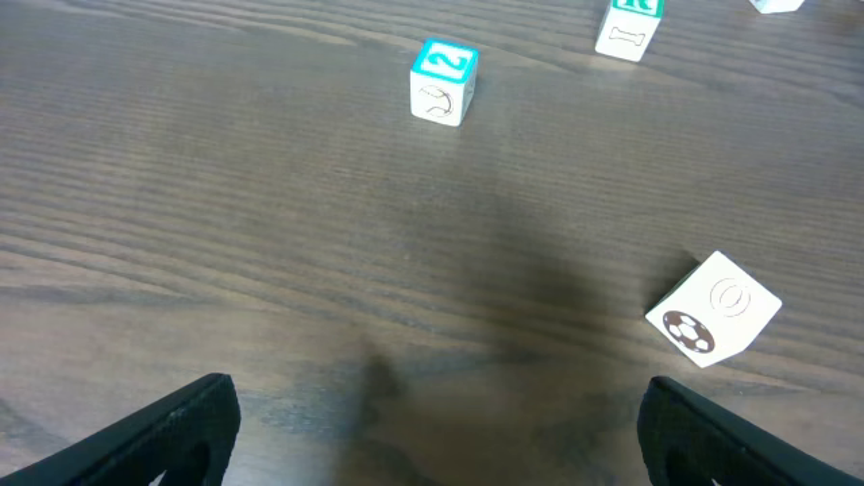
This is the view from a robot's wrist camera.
The gap between the jaw tips and the cube at x=446, y=66 is about 17.9 centimetres.
